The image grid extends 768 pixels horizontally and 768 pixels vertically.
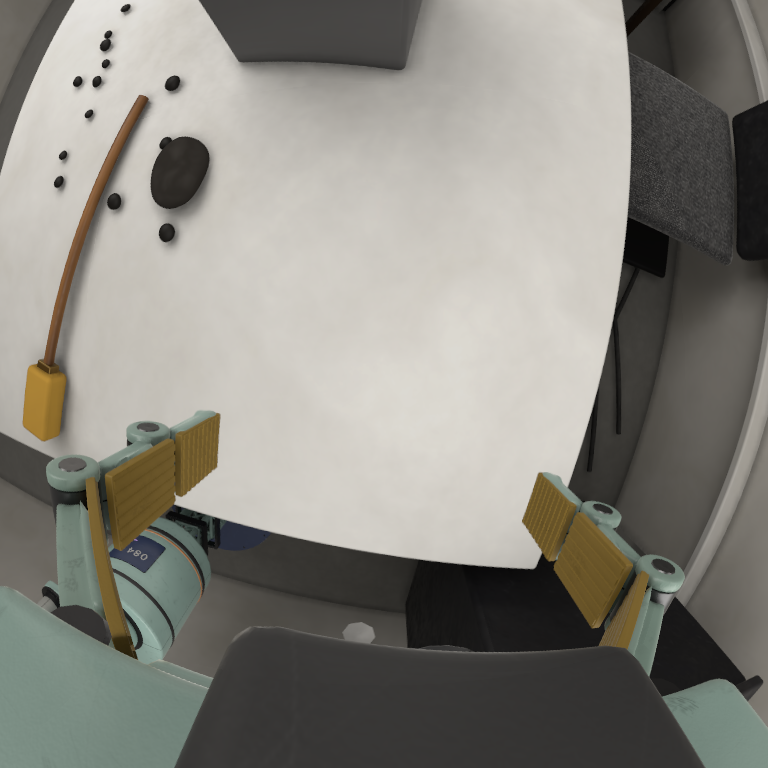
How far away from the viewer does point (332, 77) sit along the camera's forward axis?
0.651m

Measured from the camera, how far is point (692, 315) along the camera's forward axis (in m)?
1.283

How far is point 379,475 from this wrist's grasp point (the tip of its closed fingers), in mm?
631

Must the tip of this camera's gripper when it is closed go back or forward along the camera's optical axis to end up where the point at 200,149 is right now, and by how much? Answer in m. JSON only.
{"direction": "forward", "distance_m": 0.462}

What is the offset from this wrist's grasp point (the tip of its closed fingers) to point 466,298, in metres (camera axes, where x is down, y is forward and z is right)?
(-0.218, 0.542, 0.169)

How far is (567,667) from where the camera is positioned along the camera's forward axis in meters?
0.019

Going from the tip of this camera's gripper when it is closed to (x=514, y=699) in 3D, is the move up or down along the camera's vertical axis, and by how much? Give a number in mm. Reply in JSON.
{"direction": "up", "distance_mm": 28}

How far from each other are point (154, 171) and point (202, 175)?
0.393 feet

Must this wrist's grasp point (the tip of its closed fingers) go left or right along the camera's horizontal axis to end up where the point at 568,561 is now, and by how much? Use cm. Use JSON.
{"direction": "right", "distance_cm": 8.7}

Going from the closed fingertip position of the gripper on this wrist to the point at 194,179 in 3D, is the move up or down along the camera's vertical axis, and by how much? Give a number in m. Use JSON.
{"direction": "up", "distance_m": 0.480}

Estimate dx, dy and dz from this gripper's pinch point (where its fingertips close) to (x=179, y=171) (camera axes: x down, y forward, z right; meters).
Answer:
(-0.497, 0.445, -0.428)

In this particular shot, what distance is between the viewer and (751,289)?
93.1 centimetres

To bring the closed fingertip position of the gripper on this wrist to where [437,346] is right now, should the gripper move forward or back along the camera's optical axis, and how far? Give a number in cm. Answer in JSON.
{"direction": "forward", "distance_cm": 56.0}

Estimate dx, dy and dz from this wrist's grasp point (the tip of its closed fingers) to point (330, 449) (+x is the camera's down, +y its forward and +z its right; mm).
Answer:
(92, 603, -110)

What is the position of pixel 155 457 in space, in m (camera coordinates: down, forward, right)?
(0.029, 0.131, -0.090)

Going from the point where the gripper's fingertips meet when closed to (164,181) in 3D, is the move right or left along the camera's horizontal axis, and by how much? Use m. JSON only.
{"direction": "left", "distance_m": 0.463}

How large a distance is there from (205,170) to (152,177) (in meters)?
0.126

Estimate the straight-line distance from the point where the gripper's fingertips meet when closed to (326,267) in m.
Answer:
0.612

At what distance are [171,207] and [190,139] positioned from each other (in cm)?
16.5

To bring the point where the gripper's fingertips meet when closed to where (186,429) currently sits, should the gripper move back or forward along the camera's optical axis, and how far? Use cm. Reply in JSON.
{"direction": "back", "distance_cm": 3.9}
